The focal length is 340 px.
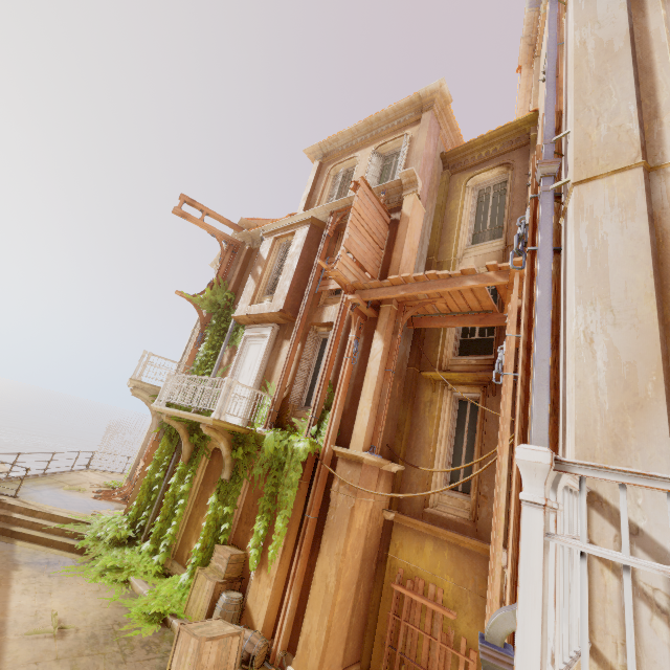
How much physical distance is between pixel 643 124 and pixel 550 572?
4055mm

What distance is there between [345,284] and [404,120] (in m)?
7.66

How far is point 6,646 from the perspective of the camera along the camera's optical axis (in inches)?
231

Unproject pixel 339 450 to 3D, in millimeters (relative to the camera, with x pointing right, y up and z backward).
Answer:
(109, -2667, -7723)

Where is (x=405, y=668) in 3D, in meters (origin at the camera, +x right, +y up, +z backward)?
(1.45, -6.84, -6.87)

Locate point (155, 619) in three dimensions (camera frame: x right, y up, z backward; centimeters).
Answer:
(-412, -652, -769)

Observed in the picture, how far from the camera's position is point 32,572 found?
836 centimetres

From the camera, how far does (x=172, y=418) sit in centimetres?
1036

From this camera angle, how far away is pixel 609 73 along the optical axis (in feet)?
11.7

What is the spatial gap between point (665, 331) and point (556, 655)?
2.30m

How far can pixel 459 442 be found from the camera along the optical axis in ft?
28.8

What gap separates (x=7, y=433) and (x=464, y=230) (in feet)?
357

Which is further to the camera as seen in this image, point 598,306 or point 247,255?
point 247,255

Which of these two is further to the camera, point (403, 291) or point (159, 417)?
point (159, 417)

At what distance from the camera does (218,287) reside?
14.8 m

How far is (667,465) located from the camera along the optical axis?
83.2 inches

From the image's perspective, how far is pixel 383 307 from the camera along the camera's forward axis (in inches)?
358

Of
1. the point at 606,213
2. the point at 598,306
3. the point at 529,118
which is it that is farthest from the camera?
the point at 529,118

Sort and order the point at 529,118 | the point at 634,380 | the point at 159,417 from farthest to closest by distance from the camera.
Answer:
the point at 159,417, the point at 529,118, the point at 634,380

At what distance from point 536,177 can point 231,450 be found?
9327mm

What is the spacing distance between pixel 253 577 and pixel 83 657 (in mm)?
3201

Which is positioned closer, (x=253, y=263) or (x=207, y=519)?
(x=207, y=519)

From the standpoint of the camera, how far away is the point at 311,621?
666 cm
